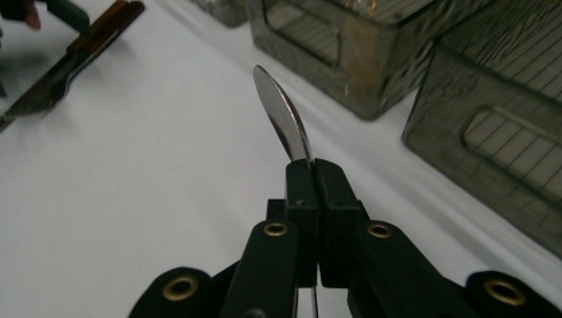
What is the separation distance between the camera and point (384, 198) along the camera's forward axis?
0.590ft

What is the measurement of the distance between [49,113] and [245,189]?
0.666 ft

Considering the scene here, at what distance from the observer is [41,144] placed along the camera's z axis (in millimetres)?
237

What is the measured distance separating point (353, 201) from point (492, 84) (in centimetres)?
10.0

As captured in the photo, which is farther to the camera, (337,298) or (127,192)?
(127,192)

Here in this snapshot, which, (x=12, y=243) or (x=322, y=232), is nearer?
(x=322, y=232)

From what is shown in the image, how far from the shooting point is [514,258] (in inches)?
6.05

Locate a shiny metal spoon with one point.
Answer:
[283, 116]

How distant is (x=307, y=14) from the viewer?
19.7cm

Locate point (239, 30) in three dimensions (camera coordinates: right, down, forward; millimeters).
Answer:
(-43, -134, 304)

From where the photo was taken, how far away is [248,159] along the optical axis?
0.680 feet

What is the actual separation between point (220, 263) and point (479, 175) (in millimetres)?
154

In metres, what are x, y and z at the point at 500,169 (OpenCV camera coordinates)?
(0.112, 0.005, 0.148)

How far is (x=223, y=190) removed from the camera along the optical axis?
19.5 cm

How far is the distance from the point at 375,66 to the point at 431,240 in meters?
0.11

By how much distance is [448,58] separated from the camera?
0.14m

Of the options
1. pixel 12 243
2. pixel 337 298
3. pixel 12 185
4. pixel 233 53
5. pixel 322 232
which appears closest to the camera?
pixel 322 232

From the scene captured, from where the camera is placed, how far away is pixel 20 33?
0.35 metres
